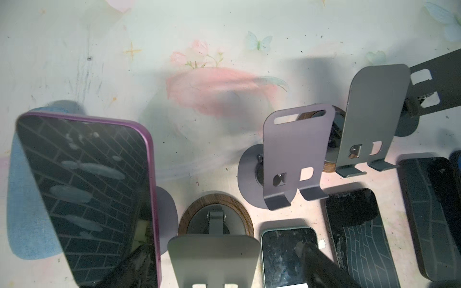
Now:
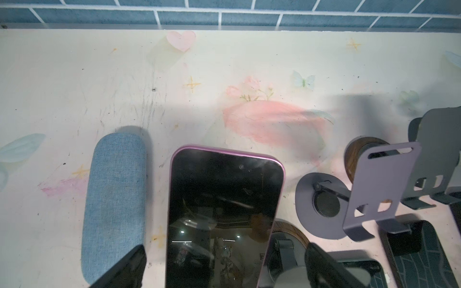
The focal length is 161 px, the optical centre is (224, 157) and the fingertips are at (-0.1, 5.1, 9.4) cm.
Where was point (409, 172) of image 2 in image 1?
[327, 138]
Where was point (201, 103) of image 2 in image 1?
[142, 72]
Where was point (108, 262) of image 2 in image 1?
[34, 237]
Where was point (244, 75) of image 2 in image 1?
[192, 38]
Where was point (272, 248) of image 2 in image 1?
[205, 219]
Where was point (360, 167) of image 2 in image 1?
[268, 134]
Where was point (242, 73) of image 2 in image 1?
[189, 36]
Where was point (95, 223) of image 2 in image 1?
[18, 200]
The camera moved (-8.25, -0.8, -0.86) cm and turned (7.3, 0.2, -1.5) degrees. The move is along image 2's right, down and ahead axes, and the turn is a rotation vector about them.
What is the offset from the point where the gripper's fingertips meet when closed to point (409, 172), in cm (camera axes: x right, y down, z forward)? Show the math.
Same point in image 1: (327, 138)
Lens distortion: small
With the camera's turn undone = (327, 138) rotated by (-7.3, -0.2, 1.5) degrees = (326, 161)
Shift in x = 326 - 409 = -83 px
Pixels from centre = 326 - 224 = 102 px
Depth = (focal length · move right - pixels from centre · move ahead) / shift = (161 · (-8.25) - 102 · (-0.86)) / (-83) = (-1328.25 - (-87.72)) / (-83) = -1240.53 / (-83) = 14.9 cm
Right of the camera ≈ 17.2 cm
Down from the camera ≈ 1.2 cm
From the fingertips = (right, down, depth) - fingertips = (17.2, 1.2, 14.9) - (-0.1, 5.1, 9.4) = (17.3, -3.9, 5.5) cm
Is that point where the fingertips would close? no
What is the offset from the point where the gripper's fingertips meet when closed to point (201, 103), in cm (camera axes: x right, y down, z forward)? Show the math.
Same point in image 1: (142, 72)
Lens distortion: small
With the camera's turn undone = (142, 72) rotated by (-7.3, -0.2, 1.5) degrees = (148, 95)
Shift in x = 148 - 201 = -53 px
Pixels from centre = 148 - 224 = -76 px
Depth = (focal length · move right - pixels from centre · move ahead) / shift = (161 · (-8.25) - (-76) · (-0.86)) / (-53) = (-1328.25 - 65.36) / (-53) = -1393.61 / (-53) = 26.3 cm
Right of the camera ≈ -3.7 cm
Down from the camera ≈ -8.2 cm
From the fingertips = (right, down, depth) - fingertips = (-3.7, -8.2, 26.3) - (-0.1, 5.1, 9.4) = (-3.6, -13.3, 16.9) cm
Is that point where the fingertips would close? no
